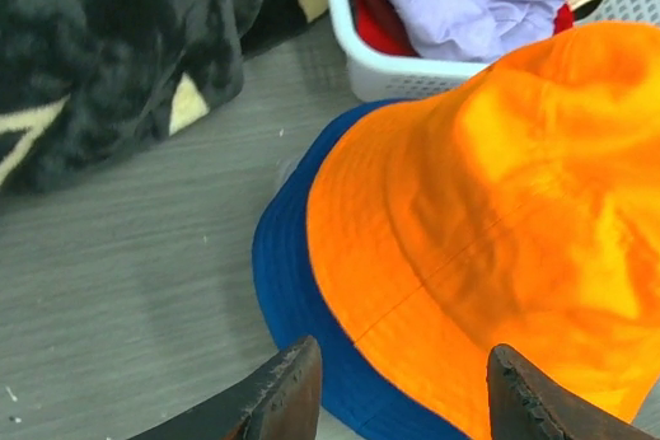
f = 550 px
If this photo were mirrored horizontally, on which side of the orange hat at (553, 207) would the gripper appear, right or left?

right

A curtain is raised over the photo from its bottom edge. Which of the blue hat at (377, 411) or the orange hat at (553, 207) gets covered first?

the blue hat

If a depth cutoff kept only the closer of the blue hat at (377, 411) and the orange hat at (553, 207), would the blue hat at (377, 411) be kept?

no

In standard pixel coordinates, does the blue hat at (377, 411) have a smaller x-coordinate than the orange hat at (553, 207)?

yes

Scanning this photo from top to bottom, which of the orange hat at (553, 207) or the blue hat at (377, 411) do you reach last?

the blue hat

